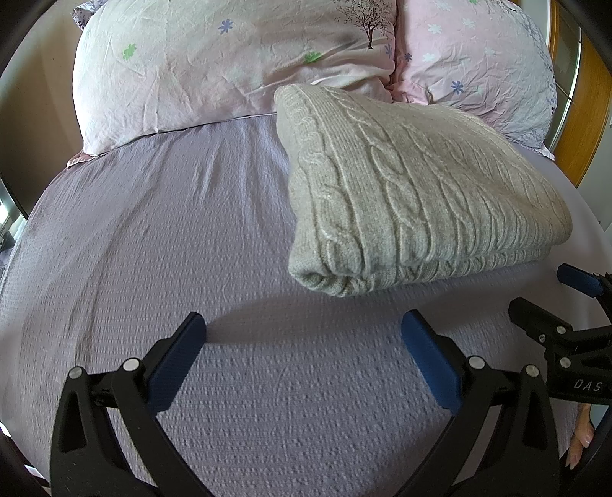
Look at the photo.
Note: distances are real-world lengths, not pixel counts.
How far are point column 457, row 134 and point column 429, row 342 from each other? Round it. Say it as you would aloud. Thirteen centimetres
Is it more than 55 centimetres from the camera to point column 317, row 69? No
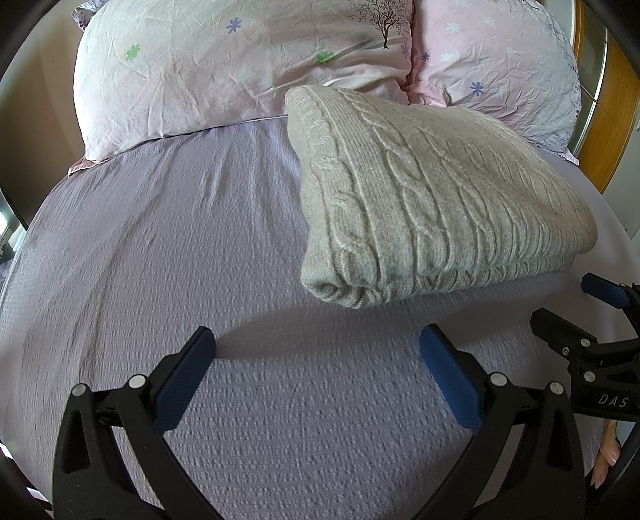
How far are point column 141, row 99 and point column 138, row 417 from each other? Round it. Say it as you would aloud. Thirty-two centimetres
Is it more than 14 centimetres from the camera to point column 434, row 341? No
